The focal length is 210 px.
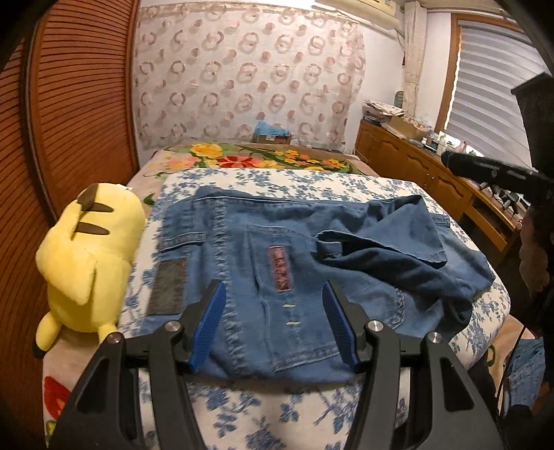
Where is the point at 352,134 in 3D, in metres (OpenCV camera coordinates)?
(0.888, -1.101, 2.165)

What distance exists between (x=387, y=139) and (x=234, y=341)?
213.8 centimetres

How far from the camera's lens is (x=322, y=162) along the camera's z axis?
1332mm

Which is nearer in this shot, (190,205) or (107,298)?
(190,205)

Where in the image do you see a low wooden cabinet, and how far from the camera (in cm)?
[426,172], 132.6 cm

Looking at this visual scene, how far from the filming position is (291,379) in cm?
13.8

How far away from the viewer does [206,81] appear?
1.542 meters

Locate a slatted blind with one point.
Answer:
(491, 86)

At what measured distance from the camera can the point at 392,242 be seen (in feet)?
0.867

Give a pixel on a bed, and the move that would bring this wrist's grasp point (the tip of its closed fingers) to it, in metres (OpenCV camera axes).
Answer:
(242, 412), offset (-0.027, 0.115, -0.005)

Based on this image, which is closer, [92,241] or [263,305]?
[263,305]

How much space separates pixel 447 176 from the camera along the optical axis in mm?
1124

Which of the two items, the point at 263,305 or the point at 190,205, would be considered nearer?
the point at 263,305

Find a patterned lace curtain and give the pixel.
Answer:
(242,80)

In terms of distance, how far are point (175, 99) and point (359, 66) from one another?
188.1 cm

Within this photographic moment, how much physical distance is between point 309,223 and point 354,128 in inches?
91.75

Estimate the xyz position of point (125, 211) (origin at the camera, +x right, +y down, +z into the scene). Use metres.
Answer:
(-0.382, -0.048, 0.444)

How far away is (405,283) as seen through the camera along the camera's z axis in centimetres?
20.0

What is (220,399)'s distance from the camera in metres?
0.132

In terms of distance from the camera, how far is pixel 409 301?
0.192 metres

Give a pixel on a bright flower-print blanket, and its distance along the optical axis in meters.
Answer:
[256,160], 1.212 meters

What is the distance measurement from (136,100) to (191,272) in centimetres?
219.1

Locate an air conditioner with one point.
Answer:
(360,7)
